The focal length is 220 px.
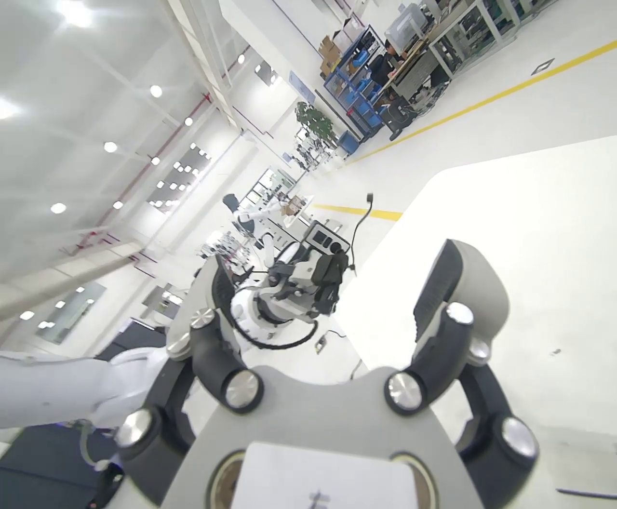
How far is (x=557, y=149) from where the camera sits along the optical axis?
16.79 inches

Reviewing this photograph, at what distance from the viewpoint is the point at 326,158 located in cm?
575.7

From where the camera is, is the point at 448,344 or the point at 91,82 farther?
the point at 91,82

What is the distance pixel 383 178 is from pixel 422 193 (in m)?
2.336

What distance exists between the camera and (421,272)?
49.5 centimetres

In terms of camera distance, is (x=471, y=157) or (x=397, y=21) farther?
(x=397, y=21)

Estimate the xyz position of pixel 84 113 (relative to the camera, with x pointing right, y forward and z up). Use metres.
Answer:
(-4.430, 3.906, 2.274)

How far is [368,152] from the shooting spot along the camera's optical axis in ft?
13.753

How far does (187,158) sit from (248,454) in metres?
7.636

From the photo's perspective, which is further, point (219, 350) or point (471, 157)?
point (471, 157)

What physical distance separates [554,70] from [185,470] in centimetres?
273.6

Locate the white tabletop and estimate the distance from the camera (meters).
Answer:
(531, 217), 0.384 meters

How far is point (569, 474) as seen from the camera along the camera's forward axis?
0.198 meters

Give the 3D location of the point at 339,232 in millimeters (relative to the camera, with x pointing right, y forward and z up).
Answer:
(163, 2829, 77)

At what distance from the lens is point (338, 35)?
155.19 inches

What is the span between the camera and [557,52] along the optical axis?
1.733m

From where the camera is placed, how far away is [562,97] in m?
1.424

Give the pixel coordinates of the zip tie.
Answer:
(358, 227)

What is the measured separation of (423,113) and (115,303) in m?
8.084
